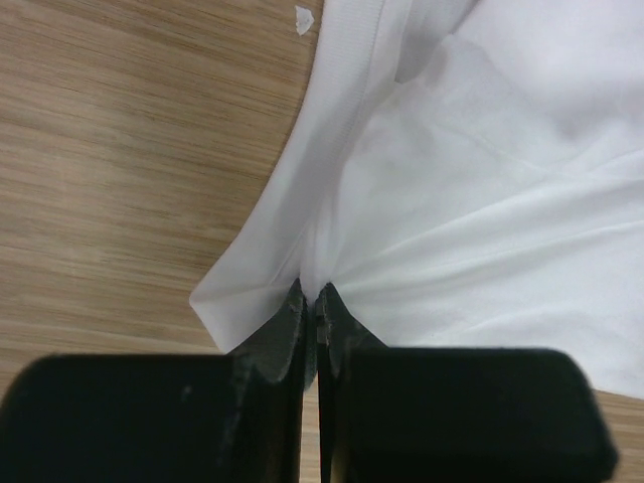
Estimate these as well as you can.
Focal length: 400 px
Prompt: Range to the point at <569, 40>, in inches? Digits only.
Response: 5.3

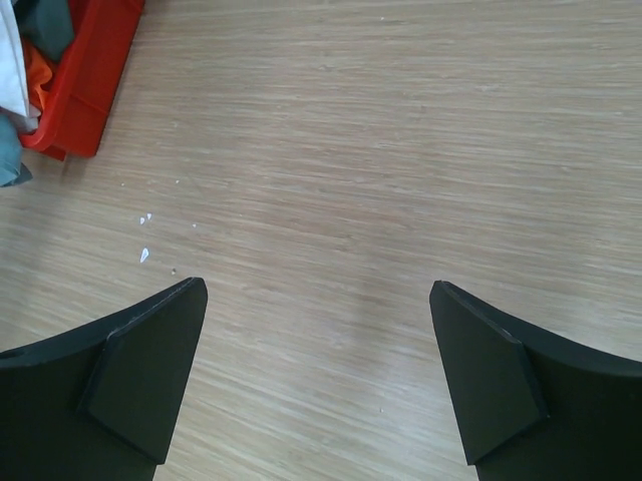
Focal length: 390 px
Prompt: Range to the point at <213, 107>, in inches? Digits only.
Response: 17.4

